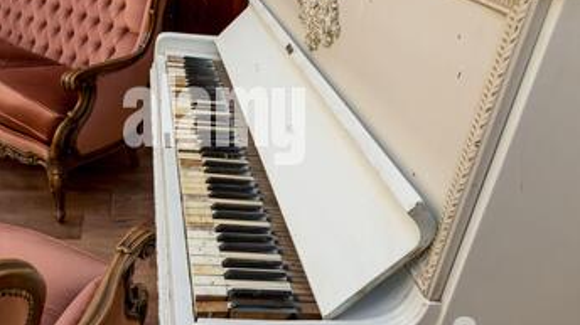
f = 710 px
Question: Which is further into the scene, the carved gold ornament on piano or the point at [415, 292]?
A. the carved gold ornament on piano
B. the point at [415, 292]
Answer: A.

Question: Please compute the straight-line distance between the piano keyboard located at [231, 206] and the carved gold ornament on piano located at [319, 14].
A. 0.17 m
B. 0.29 m
C. 0.49 m
Answer: C.

Question: Can you tell how far the piano lid is from the camera?
A. 1.37 m
B. 0.74 m
Answer: A.

